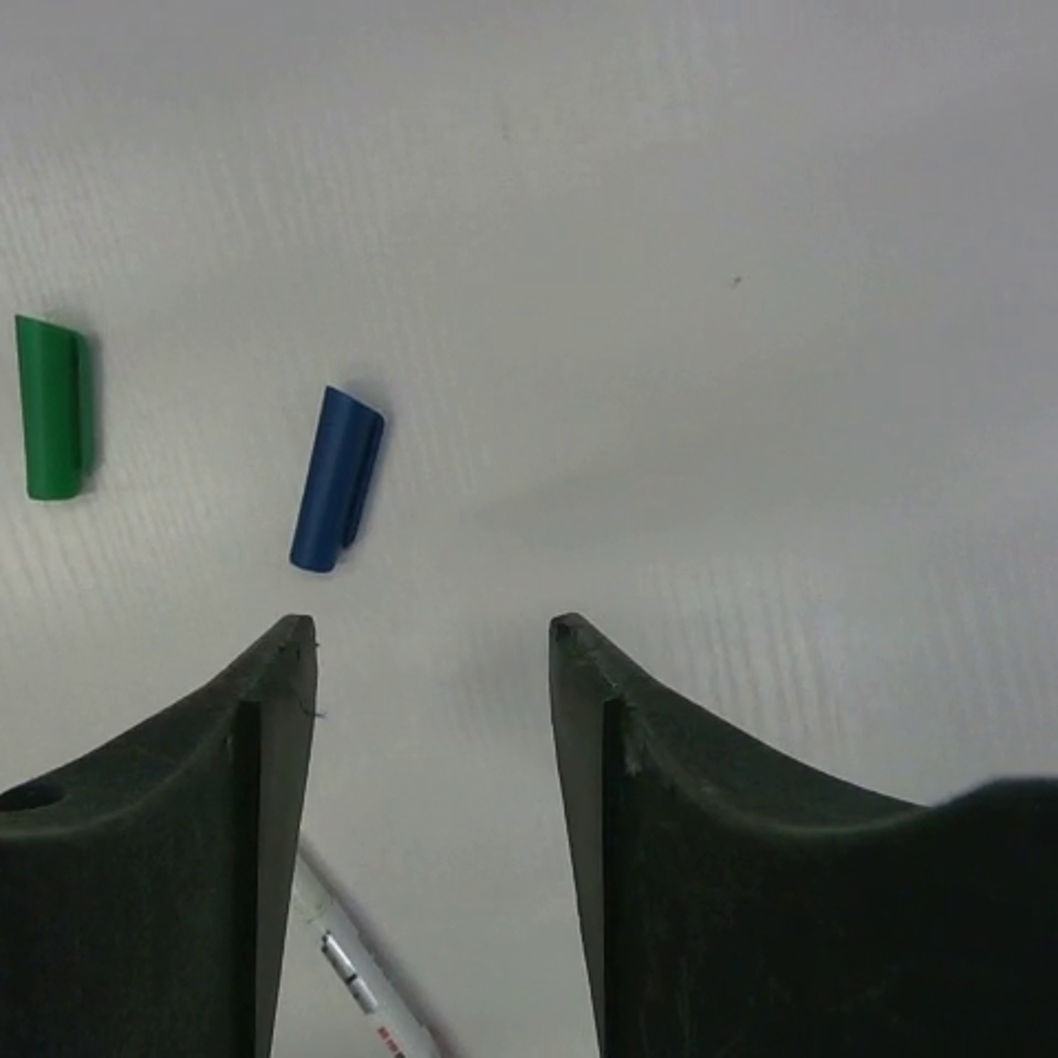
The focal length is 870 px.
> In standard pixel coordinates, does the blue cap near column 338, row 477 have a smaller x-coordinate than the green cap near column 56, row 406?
no
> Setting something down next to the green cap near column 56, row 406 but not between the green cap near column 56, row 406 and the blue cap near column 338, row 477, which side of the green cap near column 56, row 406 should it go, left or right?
left
